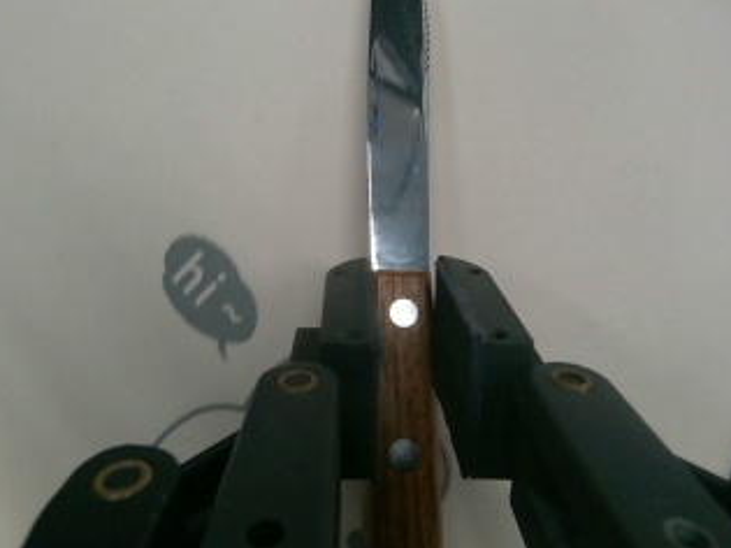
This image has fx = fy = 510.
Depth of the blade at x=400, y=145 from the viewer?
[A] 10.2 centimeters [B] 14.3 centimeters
A
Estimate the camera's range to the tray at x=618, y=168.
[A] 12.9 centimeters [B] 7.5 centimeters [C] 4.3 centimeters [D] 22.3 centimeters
A
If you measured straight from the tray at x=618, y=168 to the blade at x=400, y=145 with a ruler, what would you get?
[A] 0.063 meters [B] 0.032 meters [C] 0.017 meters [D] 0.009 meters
A
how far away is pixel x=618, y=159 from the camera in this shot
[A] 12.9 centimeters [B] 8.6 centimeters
A
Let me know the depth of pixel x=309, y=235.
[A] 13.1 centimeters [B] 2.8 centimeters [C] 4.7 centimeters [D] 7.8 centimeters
A
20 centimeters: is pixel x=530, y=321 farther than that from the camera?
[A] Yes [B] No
B
